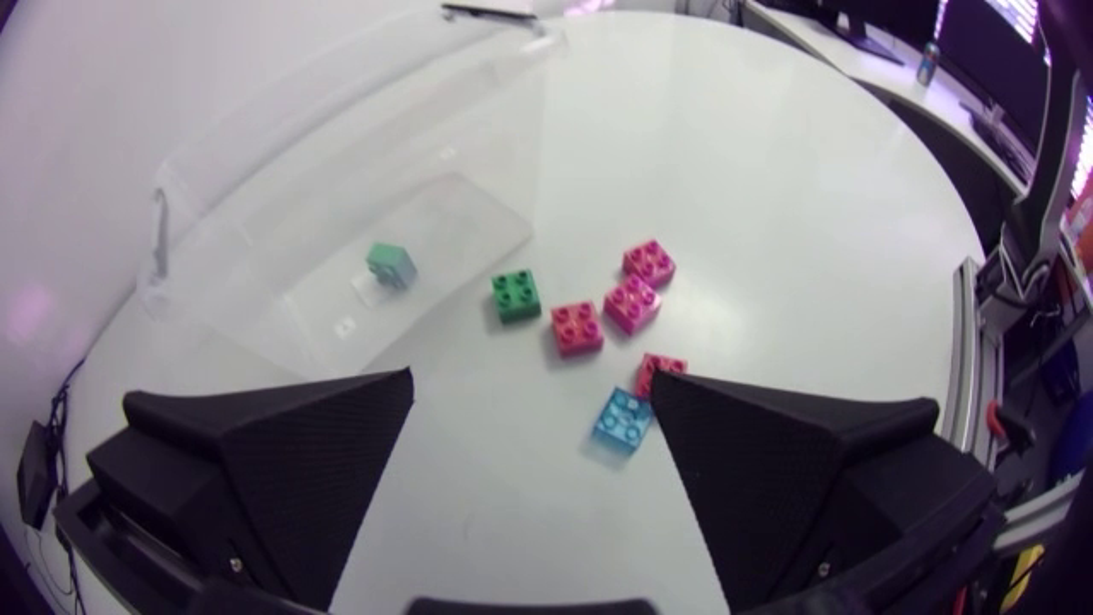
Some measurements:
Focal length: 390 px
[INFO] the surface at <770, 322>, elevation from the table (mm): 0
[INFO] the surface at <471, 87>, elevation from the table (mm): 173
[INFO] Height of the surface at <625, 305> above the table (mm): 19
